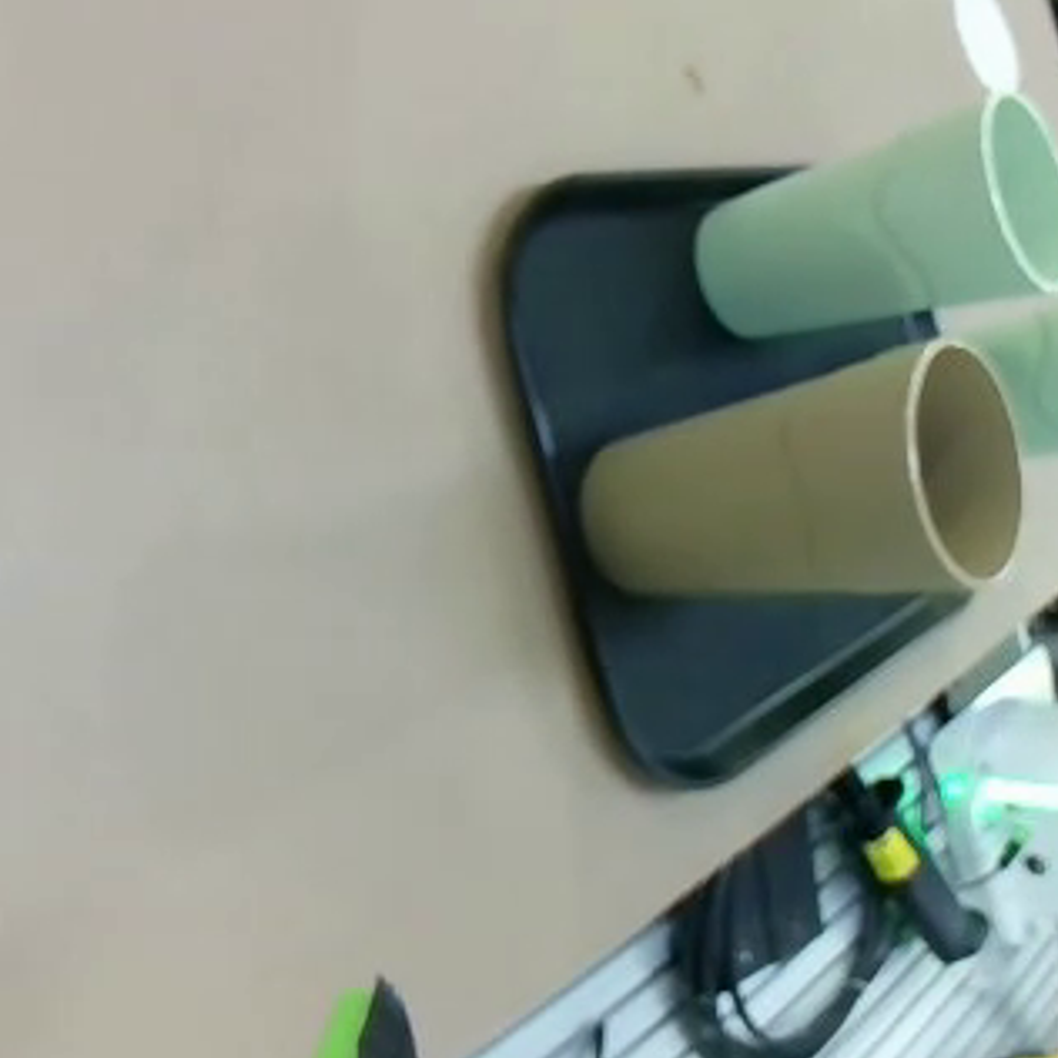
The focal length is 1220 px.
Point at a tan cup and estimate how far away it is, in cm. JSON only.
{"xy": [862, 480], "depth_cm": 38.8}
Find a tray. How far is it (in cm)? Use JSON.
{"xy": [617, 339], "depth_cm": 51.6}
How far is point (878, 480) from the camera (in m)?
0.382
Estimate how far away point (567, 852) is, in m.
0.463
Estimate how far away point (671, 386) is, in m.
0.538
